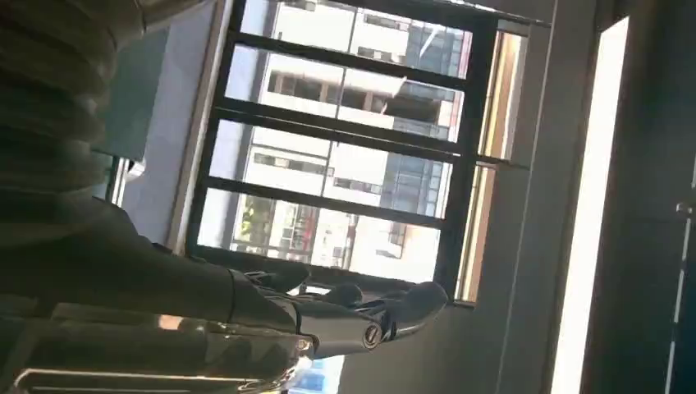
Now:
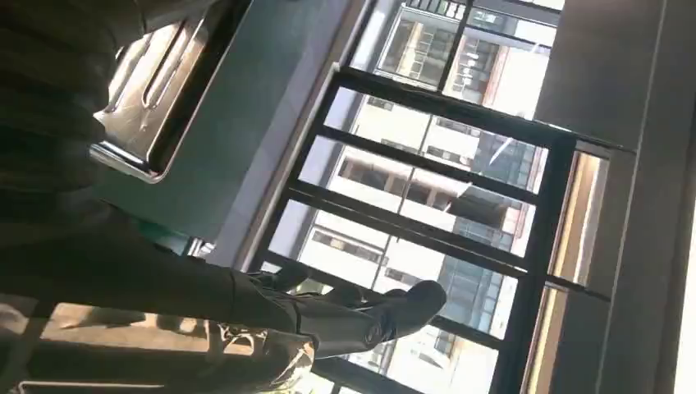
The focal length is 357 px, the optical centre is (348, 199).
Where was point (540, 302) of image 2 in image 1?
[473, 182]
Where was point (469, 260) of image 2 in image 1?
[409, 154]
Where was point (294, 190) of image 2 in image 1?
[222, 109]
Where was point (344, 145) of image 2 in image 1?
[268, 54]
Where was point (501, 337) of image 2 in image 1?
[442, 217]
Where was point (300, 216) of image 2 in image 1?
[236, 136]
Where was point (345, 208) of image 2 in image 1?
[279, 120]
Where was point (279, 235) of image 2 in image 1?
[217, 159]
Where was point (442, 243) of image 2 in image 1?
[382, 141]
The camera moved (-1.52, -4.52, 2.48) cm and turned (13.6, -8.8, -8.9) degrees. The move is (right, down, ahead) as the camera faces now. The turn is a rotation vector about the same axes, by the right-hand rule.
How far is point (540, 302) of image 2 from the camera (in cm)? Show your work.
Same point in image 1: (473, 182)
Lens distortion: small
With the camera's turn undone = (473, 182) rotated by (-13.6, 8.8, 8.9) degrees = (537, 296)
Shift in y = 296 − 302 = -6 px, too small to triangulate
Estimated depth ≈ 230.2 cm
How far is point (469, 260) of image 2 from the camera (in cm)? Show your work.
Same point in image 1: (409, 154)
Lens distortion: small
With the camera's turn undone = (409, 154) rotated by (-13.6, 8.8, 8.9) degrees = (467, 254)
Shift in y = 254 − 260 = -6 px, too small to triangulate
Estimated depth ≈ 250.8 cm
